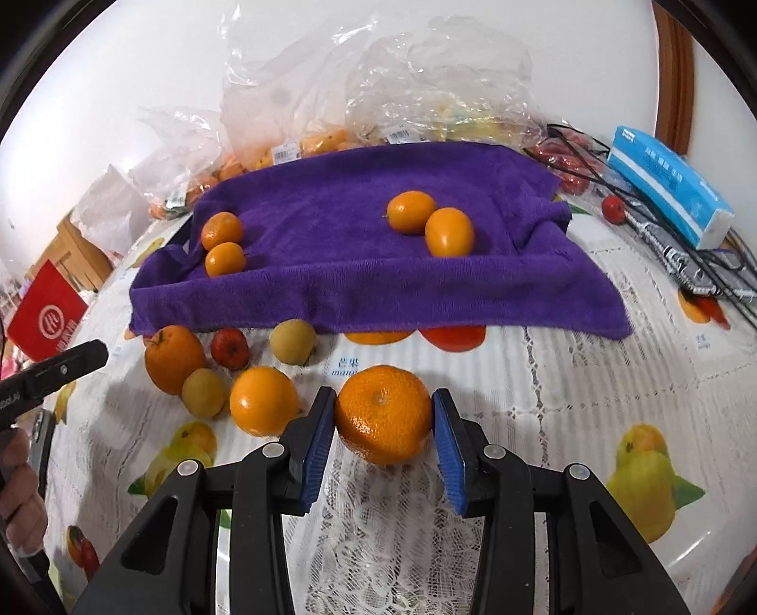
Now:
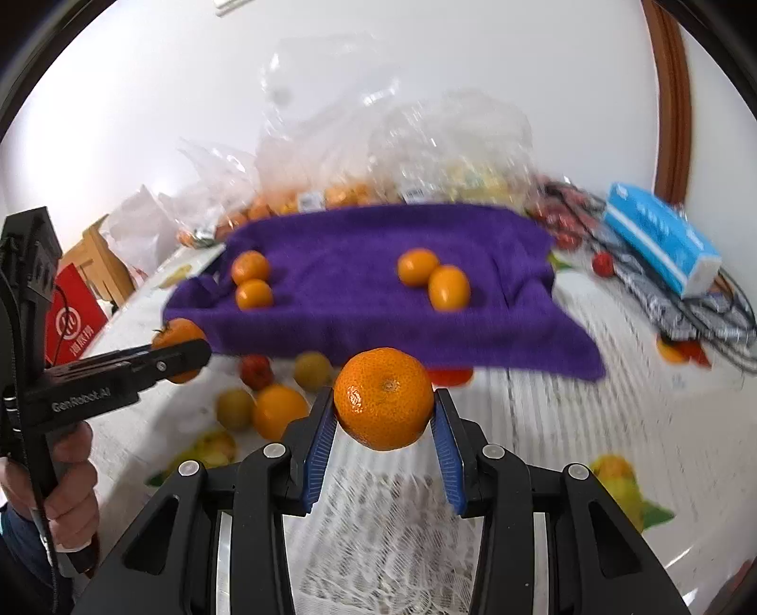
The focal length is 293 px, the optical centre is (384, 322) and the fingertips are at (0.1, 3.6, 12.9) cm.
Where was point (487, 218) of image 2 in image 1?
[483, 155]
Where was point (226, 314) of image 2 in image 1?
[195, 285]
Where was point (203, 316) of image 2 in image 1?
[171, 290]
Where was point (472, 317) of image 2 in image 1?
[481, 263]
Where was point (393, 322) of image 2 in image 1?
[386, 275]
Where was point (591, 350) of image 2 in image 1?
[617, 303]
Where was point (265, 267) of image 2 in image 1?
[237, 228]
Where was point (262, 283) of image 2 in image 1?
[234, 245]
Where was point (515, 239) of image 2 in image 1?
[519, 177]
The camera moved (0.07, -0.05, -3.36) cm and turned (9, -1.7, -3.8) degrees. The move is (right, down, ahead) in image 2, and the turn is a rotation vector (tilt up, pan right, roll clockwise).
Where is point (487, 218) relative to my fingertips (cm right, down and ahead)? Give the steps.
Same point in image 1: (483, 155)
Lens distortion: too large to triangulate
Depth ≈ 30.0 cm
Right of the camera ≈ 11.6 cm
Down from the camera ≈ -11.7 cm
Offset = (right, down, depth) − fingertips = (11.6, -11.7, 30.0) − (0.1, 3.6, 12.9) = (11.5, -15.3, 17.1) cm
Between the fingers? no
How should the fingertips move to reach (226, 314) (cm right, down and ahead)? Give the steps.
Same point in image 1: (195, 285)
Lens distortion: too large to triangulate
Depth ≈ 20.4 cm
Right of the camera ≈ -12.3 cm
Down from the camera ≈ -0.6 cm
Offset = (right, down, depth) − fingertips = (-12.3, -0.6, 20.4) − (0.1, 3.6, 12.9) = (-12.4, -4.2, 7.5) cm
Between the fingers? no
